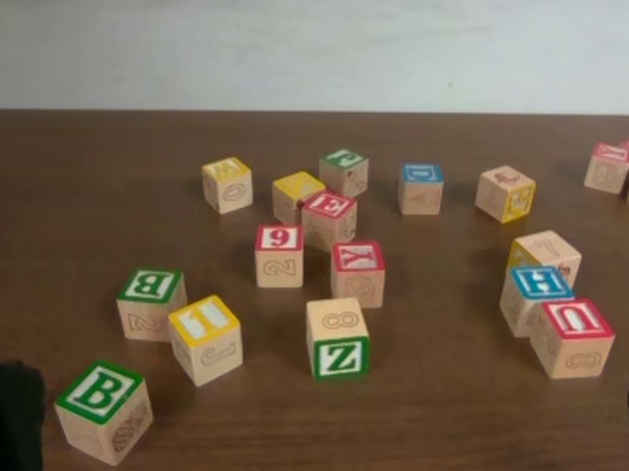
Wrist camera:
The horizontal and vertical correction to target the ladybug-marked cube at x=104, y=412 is 3.8 inches left and 5.1 inches down.
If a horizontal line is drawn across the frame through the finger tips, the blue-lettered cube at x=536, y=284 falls above it.
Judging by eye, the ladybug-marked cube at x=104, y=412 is 9.9 inches from the camera.
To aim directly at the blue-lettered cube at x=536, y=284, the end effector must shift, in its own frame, down.
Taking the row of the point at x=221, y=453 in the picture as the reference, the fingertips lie above it.
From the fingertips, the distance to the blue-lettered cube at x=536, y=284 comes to 10.6 inches.
